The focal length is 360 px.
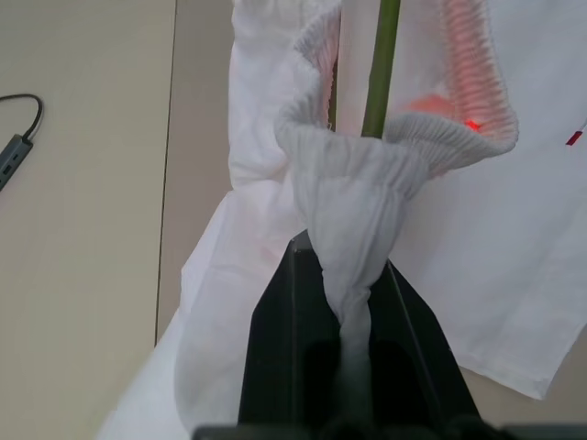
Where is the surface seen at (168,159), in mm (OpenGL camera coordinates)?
(-116, 57, -334)

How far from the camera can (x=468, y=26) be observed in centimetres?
9.4

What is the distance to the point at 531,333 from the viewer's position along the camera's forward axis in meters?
0.201

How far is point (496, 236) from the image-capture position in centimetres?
22.4

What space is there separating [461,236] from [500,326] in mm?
58

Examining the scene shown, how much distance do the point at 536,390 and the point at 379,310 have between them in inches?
7.52

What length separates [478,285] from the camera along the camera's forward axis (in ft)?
0.719

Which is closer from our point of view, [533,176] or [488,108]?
[488,108]

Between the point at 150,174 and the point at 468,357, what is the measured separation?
11.65 inches

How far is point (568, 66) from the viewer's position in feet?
0.770

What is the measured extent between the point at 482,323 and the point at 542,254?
54mm

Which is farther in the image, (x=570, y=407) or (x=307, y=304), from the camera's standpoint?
(x=570, y=407)

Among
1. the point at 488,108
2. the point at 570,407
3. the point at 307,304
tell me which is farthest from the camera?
the point at 570,407

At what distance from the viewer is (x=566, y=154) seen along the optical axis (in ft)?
0.731

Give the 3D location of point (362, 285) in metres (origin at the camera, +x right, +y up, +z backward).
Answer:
(0.012, -0.011, -0.063)

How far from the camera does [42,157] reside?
415 millimetres

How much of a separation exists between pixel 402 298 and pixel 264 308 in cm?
2.4

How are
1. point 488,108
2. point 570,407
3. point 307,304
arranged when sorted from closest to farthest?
point 307,304 → point 488,108 → point 570,407

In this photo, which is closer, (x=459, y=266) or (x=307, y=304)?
(x=307, y=304)

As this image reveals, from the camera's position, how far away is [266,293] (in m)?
0.066

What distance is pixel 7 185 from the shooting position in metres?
0.420

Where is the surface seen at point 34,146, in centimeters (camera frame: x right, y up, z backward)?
(-30.9, 9.0, -42.7)

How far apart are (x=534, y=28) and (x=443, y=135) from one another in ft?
0.811
